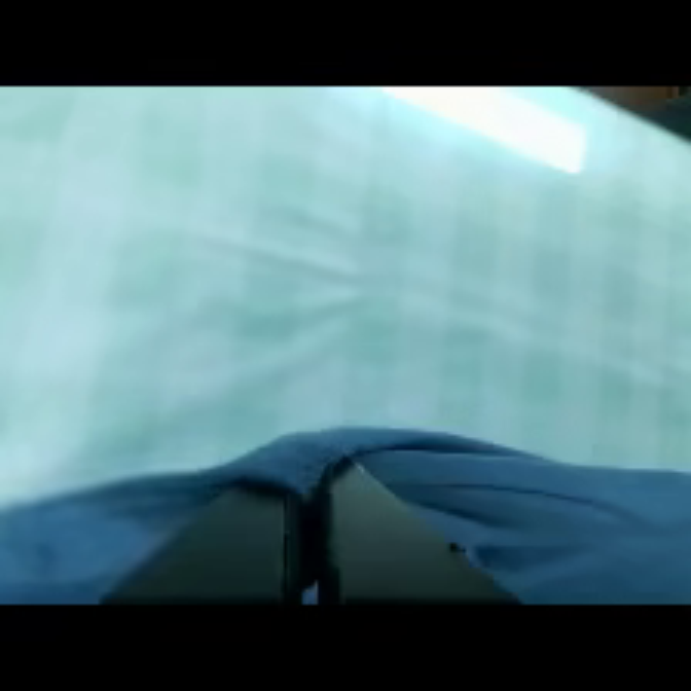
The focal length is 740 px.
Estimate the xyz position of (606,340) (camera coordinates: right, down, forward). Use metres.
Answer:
(0.226, -0.013, 0.591)

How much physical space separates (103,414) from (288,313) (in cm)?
12.9

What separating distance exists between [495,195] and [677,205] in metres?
0.21

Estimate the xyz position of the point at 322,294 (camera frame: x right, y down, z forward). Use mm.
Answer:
(0, -41, 477)

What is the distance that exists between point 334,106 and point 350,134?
0.068 feet

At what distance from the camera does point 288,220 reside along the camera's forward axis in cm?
47.4

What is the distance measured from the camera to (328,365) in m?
0.47

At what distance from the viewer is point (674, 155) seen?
0.66 m

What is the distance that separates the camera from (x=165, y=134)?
0.44 m

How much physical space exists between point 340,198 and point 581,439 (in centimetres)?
26.1

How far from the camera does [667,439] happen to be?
611 millimetres

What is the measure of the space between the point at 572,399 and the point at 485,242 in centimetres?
13.8

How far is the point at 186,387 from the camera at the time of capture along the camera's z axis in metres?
0.43

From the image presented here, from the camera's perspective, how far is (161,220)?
436 millimetres

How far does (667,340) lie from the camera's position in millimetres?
621

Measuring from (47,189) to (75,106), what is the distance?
2.08 inches

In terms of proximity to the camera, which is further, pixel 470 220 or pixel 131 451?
pixel 470 220

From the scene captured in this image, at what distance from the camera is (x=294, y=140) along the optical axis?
486 mm

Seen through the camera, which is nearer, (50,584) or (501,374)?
(50,584)

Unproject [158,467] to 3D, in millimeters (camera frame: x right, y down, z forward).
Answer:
(-91, 62, 415)
